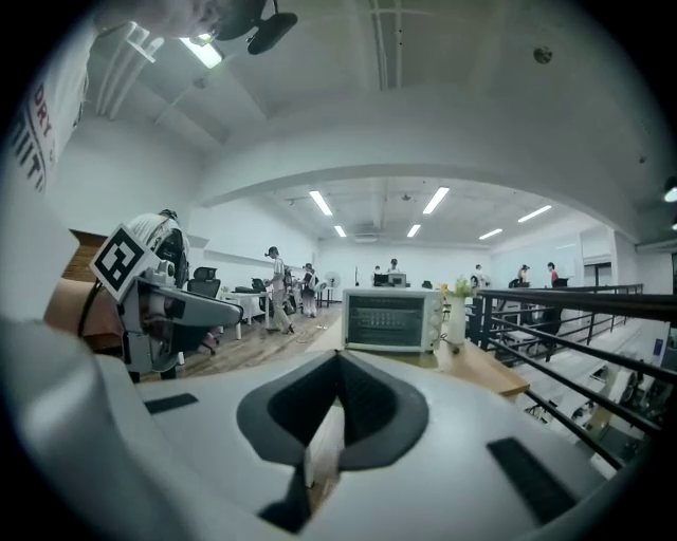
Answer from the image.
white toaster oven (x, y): (392, 319)
